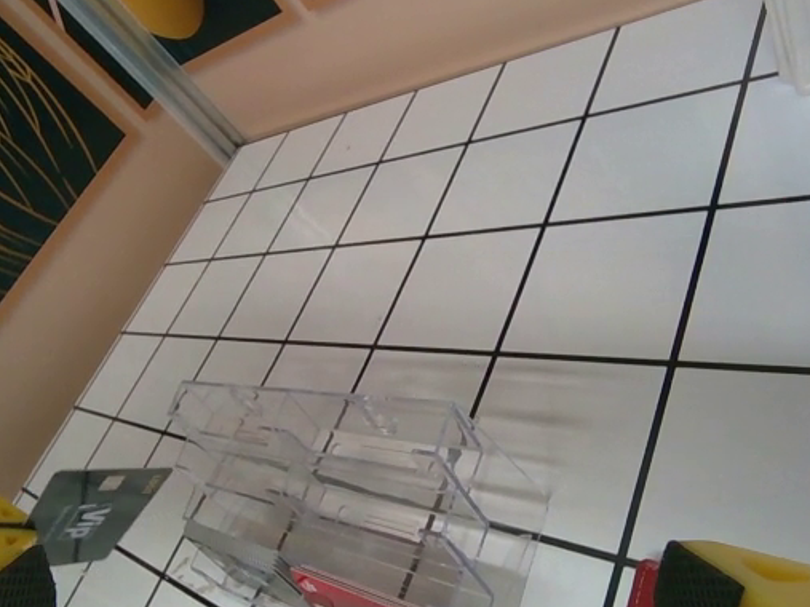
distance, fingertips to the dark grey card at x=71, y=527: 23.6 cm
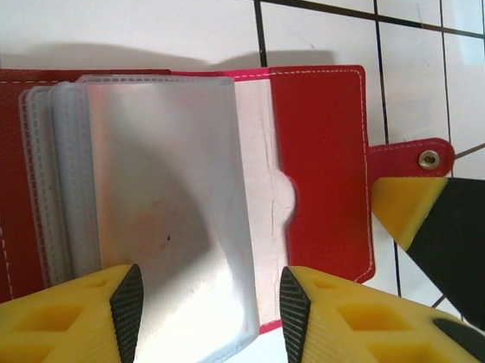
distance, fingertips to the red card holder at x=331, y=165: 8.2 cm
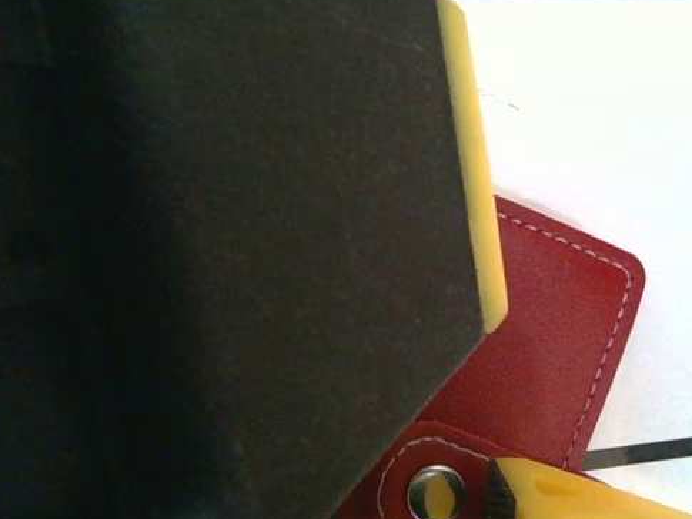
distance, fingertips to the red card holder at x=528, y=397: 2.8 cm
